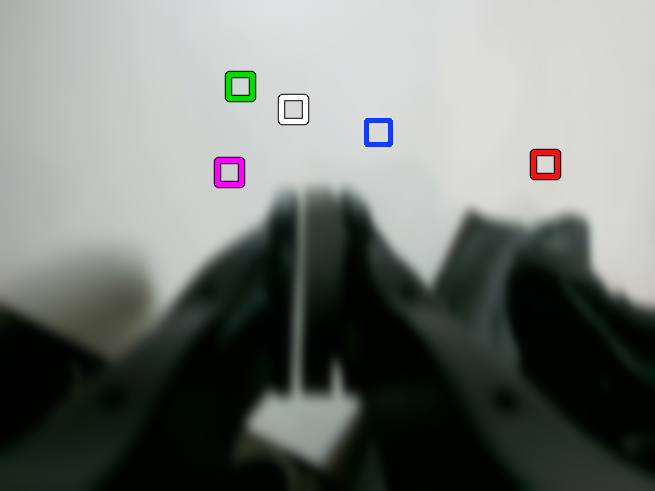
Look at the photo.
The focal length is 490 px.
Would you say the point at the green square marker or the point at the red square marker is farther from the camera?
The point at the red square marker.
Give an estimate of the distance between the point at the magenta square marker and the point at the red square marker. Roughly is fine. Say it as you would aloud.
Six inches.
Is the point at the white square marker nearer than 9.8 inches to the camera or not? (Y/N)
Y.
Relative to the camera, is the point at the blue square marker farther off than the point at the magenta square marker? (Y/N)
Y.
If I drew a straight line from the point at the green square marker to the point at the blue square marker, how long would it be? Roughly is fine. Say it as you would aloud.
Two inches.
